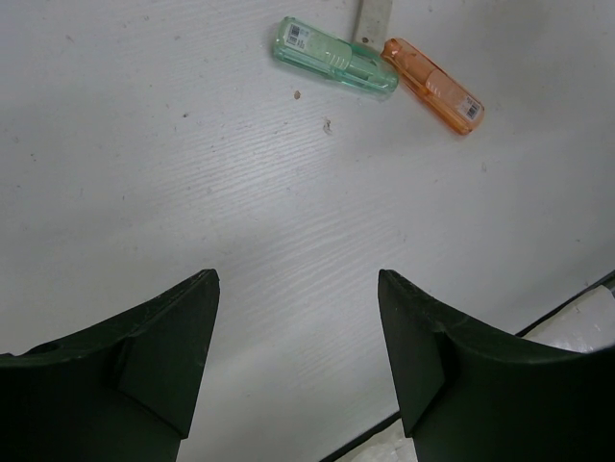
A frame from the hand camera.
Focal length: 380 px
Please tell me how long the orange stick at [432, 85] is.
It measures roughly 8 centimetres.
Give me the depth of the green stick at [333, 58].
I'd say 24 centimetres.
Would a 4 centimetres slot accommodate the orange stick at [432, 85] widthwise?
Yep
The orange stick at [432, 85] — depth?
25 centimetres or so.
